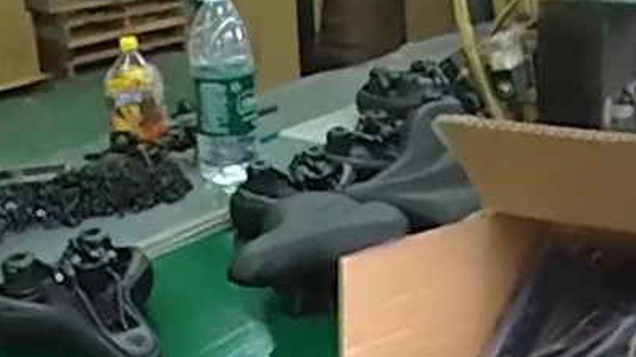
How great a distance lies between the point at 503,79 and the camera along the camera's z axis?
78.9 centimetres

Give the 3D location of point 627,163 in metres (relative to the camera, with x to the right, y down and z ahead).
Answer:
(0.180, -0.009, 0.515)

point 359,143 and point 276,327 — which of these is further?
point 359,143

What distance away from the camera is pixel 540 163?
0.548 m

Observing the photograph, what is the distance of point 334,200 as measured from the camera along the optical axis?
1.128 m

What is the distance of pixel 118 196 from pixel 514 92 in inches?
30.19

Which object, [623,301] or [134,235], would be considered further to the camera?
[134,235]

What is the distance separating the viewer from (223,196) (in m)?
1.458

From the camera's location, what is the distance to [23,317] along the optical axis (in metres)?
0.964

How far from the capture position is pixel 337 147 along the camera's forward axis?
1440mm

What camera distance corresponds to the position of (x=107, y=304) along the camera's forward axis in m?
0.964

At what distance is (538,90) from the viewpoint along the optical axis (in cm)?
80.8

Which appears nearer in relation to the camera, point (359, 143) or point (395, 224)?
point (395, 224)

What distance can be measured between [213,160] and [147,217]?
19.9 cm

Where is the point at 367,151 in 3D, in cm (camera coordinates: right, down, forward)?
(8.0, -4.2, 142.8)

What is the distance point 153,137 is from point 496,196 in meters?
1.134

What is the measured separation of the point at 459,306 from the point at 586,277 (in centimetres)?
14.1

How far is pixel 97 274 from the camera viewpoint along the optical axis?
0.969 meters

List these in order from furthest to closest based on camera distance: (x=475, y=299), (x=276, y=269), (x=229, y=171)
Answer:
(x=229, y=171), (x=276, y=269), (x=475, y=299)

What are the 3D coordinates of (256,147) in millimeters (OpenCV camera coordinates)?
(-103, -53, 1514)

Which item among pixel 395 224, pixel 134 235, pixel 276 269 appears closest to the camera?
pixel 276 269

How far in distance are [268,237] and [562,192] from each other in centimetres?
49.0

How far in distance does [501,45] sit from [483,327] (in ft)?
0.814
